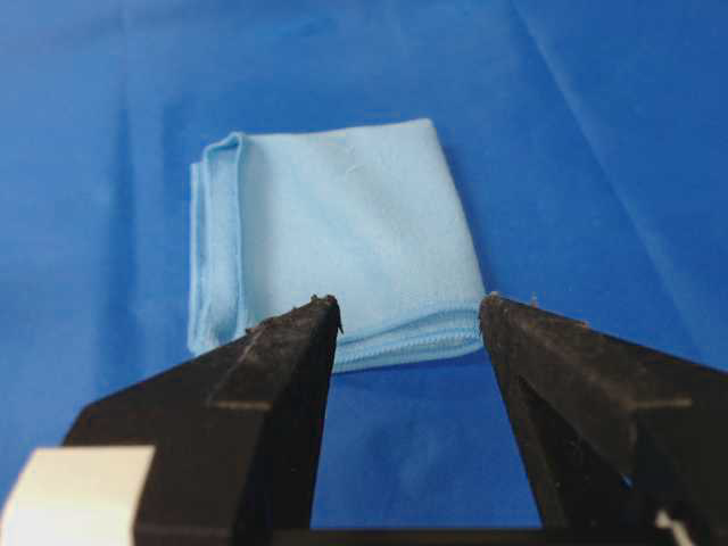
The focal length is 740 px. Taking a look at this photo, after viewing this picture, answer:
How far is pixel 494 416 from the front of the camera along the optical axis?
1.105 feet

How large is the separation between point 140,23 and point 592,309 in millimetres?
393

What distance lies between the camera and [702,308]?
1.200 ft

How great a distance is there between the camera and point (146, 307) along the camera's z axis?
0.382m

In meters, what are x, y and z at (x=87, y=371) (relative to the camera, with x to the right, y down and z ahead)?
(-0.132, 0.043, 0.359)

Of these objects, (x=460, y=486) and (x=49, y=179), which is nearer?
(x=460, y=486)

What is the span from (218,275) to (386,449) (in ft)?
0.405

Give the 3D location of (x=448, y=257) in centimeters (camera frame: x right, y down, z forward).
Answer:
(4.5, -1.3, 37.5)

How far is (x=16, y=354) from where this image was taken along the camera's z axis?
36.8cm

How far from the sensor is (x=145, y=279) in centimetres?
39.4

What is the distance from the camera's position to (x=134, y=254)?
0.406m

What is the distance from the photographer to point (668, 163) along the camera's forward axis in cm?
43.2

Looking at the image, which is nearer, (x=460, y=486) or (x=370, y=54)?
(x=460, y=486)

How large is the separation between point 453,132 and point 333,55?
11.7 cm

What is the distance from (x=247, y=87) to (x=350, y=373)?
0.779ft

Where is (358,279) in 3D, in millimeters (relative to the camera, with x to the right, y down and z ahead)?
(0, -2, 371)

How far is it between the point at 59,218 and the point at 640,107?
0.360 m

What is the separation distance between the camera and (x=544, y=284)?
14.93 inches

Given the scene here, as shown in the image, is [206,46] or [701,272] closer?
[701,272]

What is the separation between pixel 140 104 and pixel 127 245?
0.415 feet

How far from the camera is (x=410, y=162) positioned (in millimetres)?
417
